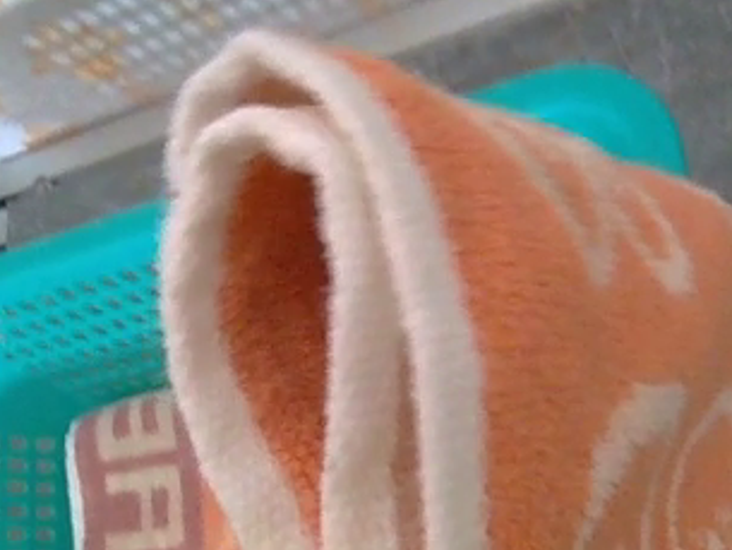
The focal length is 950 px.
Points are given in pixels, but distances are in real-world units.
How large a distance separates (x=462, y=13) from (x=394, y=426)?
0.385 meters

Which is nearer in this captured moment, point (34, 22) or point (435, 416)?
point (435, 416)

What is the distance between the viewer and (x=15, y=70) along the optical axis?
501 mm

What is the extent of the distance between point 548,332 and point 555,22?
345mm

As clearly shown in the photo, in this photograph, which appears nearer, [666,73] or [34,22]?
[666,73]

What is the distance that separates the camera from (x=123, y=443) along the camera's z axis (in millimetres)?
413

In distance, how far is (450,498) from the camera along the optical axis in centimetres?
6.5

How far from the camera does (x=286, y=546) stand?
0.074 meters

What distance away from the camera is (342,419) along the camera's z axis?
6.9cm

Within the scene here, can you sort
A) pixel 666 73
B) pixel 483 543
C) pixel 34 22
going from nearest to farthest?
1. pixel 483 543
2. pixel 666 73
3. pixel 34 22

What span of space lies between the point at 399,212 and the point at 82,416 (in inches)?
15.50

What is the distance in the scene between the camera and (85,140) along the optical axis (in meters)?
0.546

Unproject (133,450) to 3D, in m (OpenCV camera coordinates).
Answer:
(-0.101, 0.077, 0.411)

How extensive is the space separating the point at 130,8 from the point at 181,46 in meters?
0.034

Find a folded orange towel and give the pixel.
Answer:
(622,459)

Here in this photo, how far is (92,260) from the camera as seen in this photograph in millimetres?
346

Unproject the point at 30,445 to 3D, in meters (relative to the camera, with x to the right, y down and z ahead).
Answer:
(-0.157, 0.080, 0.443)

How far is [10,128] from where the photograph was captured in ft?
1.802
